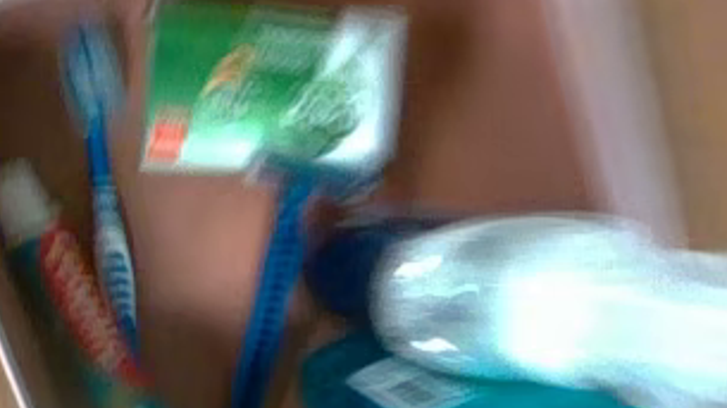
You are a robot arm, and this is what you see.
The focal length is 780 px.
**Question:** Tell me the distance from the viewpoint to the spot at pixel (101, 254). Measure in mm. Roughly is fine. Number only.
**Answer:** 254

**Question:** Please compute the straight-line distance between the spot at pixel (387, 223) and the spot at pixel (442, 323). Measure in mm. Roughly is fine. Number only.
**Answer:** 86

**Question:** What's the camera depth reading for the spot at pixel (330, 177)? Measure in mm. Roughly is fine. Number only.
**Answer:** 258

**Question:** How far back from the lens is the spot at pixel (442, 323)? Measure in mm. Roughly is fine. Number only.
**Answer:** 195

